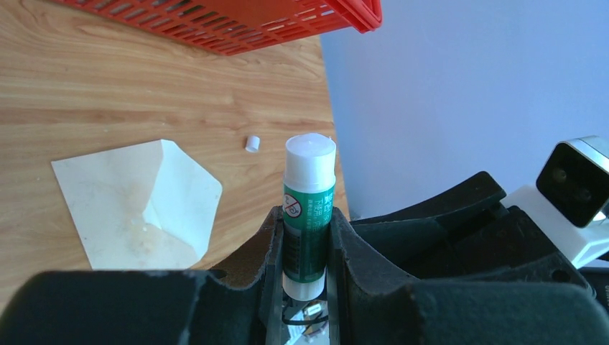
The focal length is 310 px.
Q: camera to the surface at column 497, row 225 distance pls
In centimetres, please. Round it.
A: 20
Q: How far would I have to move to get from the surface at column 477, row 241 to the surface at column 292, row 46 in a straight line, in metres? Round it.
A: 0.58
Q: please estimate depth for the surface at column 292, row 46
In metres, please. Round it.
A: 0.66
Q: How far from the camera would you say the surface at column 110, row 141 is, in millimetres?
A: 326
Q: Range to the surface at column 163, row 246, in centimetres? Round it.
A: 36
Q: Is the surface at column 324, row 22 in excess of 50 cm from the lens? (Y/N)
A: N
